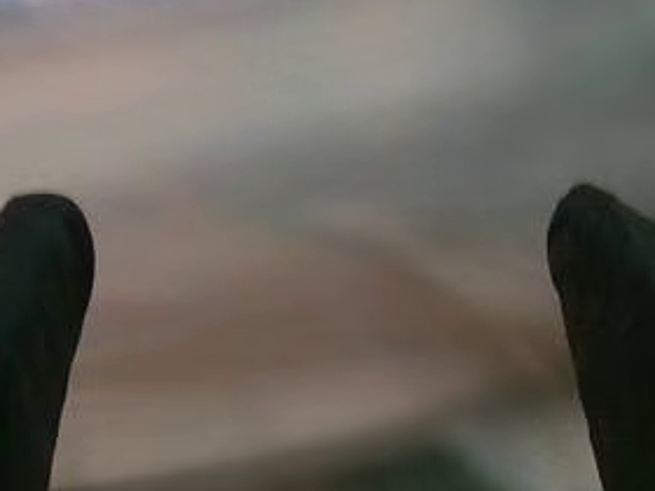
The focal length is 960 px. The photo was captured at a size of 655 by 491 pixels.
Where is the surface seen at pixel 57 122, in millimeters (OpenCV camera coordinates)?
(-46, -21, 158)

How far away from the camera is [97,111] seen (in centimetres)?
16.0

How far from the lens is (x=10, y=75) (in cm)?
15.7

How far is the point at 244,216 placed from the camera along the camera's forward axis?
16.8 cm

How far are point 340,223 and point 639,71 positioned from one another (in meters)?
0.07

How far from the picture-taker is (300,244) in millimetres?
177

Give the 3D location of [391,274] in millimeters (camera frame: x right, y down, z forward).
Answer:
(12, 5, 194)

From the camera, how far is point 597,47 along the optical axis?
0.601 feet

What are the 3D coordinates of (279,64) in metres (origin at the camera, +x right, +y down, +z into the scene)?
(-0.009, -0.032, 0.168)

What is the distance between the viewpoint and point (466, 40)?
0.581 feet

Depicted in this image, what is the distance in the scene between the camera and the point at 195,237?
6.59 inches

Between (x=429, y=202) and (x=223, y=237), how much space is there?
0.131ft

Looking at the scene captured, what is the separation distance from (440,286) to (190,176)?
6.5cm

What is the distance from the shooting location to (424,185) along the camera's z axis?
17.9 cm

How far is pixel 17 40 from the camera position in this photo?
0.16 metres
